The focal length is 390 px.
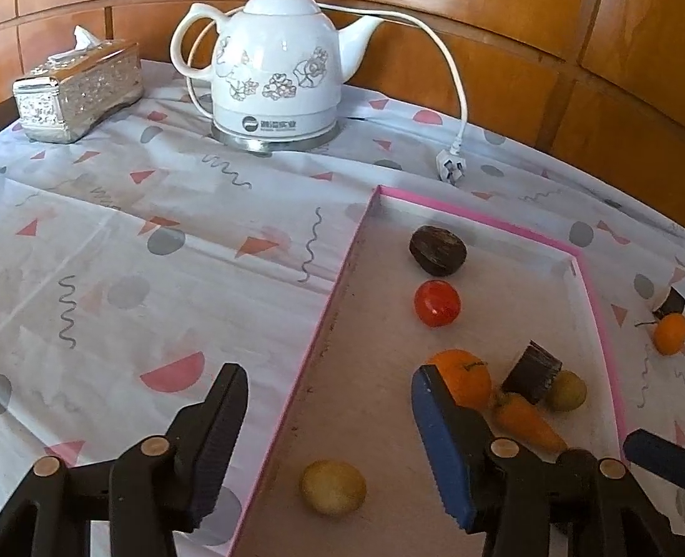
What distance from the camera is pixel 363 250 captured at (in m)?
0.283

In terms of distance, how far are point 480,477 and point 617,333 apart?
296 mm

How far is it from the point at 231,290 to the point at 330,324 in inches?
2.78

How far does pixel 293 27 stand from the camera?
1.033 feet

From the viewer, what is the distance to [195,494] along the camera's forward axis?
65 mm

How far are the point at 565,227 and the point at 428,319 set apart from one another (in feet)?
0.767

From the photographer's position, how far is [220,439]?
86 millimetres

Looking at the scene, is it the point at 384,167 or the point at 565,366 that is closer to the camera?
the point at 565,366

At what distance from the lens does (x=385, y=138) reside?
441mm

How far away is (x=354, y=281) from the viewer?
0.852 feet

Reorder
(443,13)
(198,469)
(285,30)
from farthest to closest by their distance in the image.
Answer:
(443,13) → (285,30) → (198,469)

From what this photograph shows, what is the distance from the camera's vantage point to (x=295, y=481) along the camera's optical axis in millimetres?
160

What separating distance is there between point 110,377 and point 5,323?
0.342 feet

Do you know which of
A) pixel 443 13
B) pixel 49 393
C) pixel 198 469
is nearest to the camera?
pixel 198 469

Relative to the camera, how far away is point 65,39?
522 mm

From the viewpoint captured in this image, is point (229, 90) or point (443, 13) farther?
point (443, 13)

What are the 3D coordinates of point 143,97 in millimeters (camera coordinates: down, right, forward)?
(-274, -298, 477)

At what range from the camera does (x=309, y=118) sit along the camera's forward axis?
0.378 m

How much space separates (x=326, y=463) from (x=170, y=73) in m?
0.621

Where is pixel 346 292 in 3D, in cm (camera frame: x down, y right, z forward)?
(0.9, 0.2, 25.1)

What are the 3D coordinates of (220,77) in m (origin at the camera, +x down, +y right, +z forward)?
(-0.209, -0.126, 0.345)

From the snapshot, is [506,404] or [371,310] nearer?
[506,404]

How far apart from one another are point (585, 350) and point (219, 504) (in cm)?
25.2
